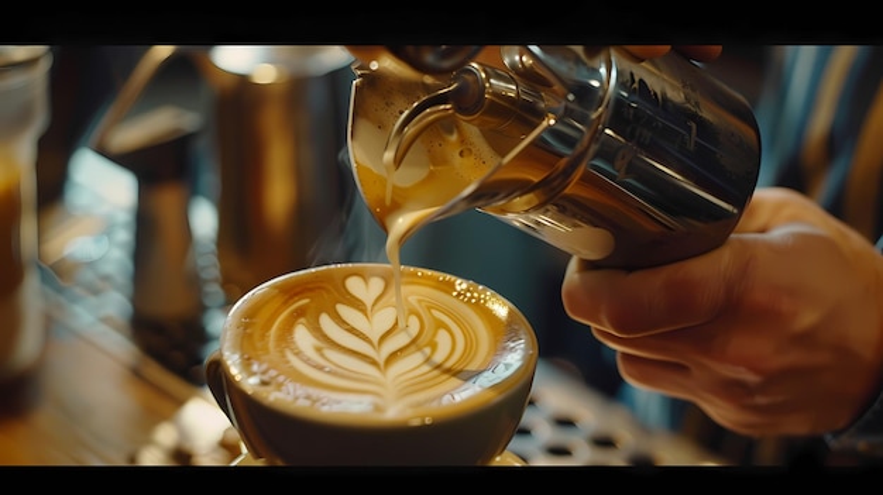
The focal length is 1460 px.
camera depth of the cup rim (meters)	0.413
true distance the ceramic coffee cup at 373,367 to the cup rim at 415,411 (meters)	0.032
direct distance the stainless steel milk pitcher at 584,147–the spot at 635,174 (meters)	0.026
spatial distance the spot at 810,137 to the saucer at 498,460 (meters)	0.277
